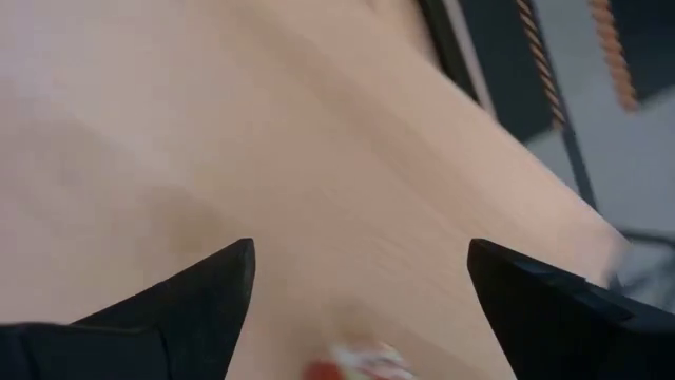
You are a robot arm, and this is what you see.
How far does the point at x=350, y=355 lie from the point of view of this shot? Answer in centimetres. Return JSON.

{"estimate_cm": 16.4}

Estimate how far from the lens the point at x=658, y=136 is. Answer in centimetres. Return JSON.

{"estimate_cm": 130.1}

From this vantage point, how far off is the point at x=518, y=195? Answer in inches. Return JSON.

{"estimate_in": 7.3}

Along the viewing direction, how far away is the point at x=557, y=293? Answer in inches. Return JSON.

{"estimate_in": 2.8}

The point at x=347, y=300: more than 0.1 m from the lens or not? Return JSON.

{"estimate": true}

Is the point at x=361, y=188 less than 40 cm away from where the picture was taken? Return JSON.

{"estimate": true}

